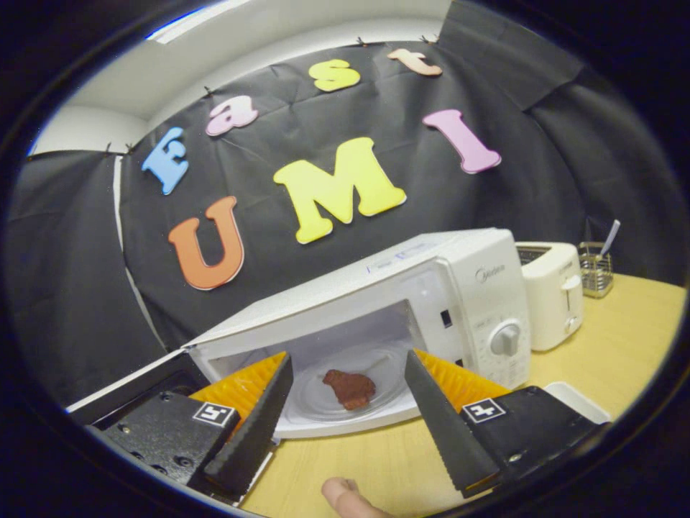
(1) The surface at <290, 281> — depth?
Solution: around 684 mm
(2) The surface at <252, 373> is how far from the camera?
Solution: around 114 mm
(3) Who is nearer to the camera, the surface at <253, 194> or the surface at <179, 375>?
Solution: the surface at <179, 375>
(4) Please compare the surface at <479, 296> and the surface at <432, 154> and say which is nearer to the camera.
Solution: the surface at <479, 296>
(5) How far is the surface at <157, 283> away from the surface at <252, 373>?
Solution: around 782 mm
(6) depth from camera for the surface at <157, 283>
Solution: around 612 mm
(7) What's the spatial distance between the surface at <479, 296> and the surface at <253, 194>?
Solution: around 692 mm
